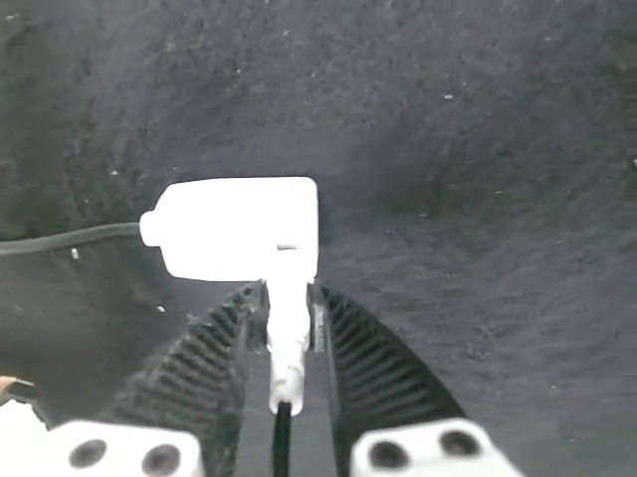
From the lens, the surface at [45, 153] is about 0.144 metres away.
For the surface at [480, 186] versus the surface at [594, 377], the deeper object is the surface at [594, 377].
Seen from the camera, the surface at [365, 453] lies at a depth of 0.074 metres.
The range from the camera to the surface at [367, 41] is 0.120 metres.
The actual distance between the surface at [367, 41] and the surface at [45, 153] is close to 0.105 metres.
